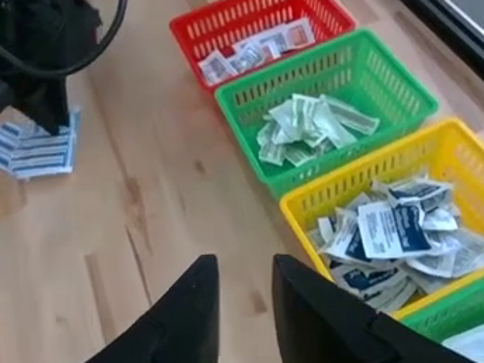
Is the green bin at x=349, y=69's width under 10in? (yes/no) yes
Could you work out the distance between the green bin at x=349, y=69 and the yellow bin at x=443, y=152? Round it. approximately 5in
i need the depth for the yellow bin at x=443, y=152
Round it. approximately 14in
